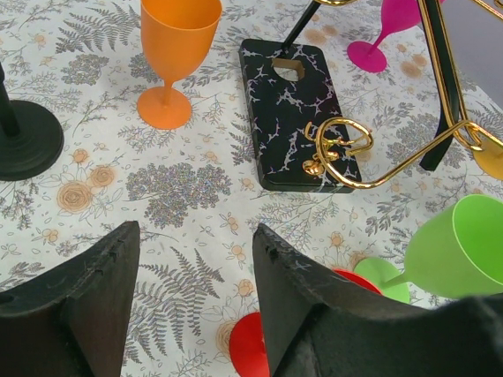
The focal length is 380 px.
The distance separating the black round-footed stand located at <14, 138> from the fingertips is three hundred sixty-seven millimetres.
